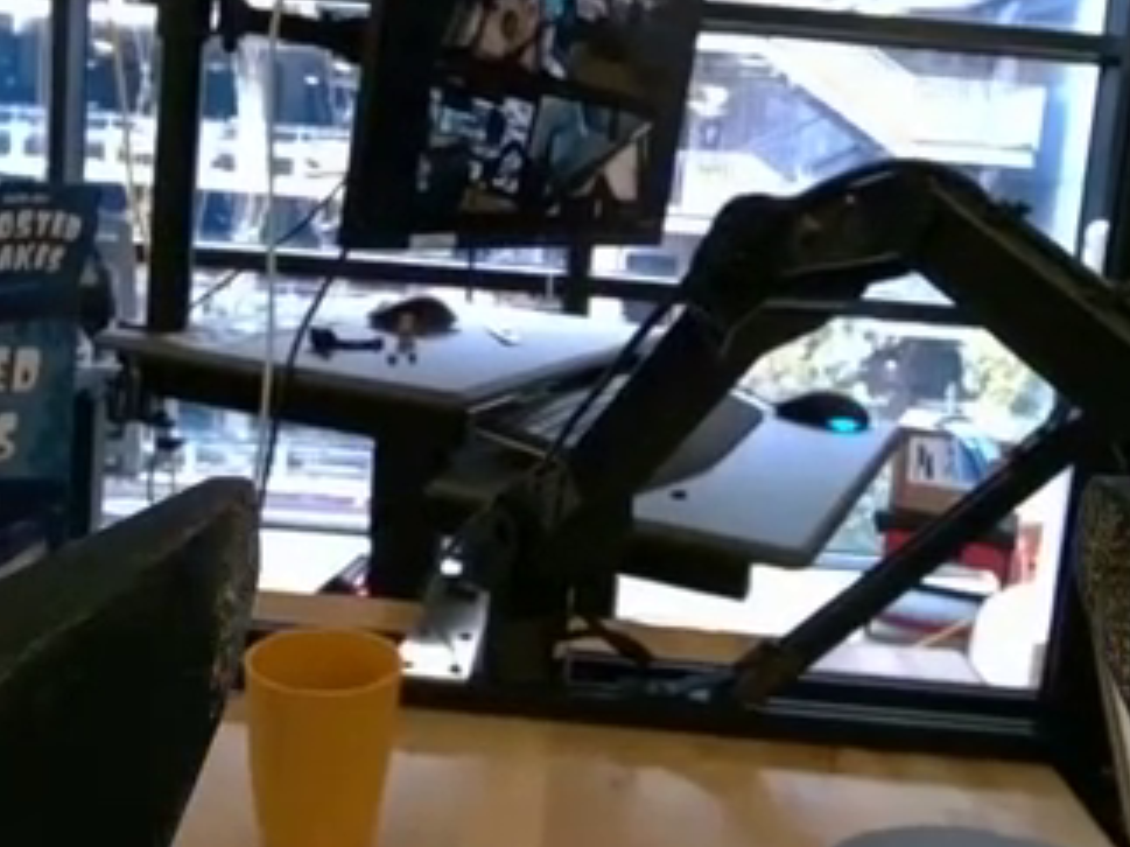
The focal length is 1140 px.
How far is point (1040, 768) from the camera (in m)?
0.739
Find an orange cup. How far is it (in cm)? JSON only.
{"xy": [323, 677], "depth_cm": 59.1}
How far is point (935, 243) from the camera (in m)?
0.492
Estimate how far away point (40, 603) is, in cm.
7.7
